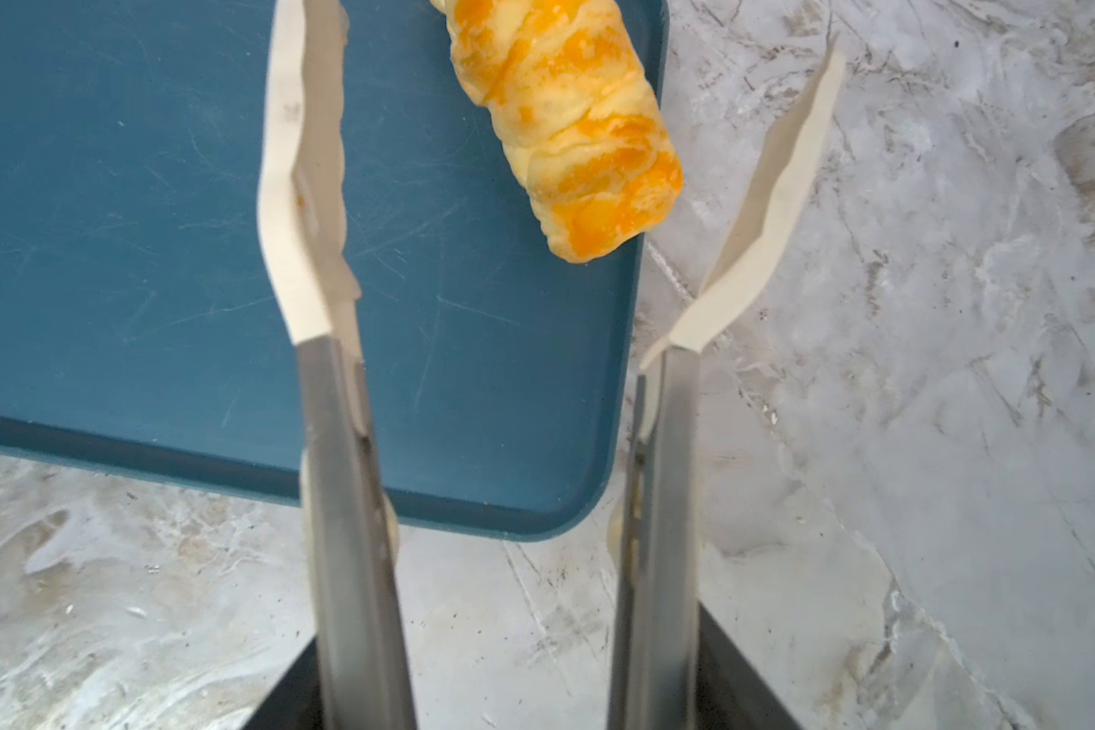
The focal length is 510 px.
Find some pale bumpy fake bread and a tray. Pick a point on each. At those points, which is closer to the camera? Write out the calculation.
Pale bumpy fake bread: at (542, 55), depth ≈ 16.5 cm
Tray: at (47, 315), depth ≈ 18.9 cm
Depths: 16.5 < 18.9
Answer: pale bumpy fake bread
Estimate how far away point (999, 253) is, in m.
0.28
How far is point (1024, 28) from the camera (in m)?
0.32
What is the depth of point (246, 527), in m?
0.19
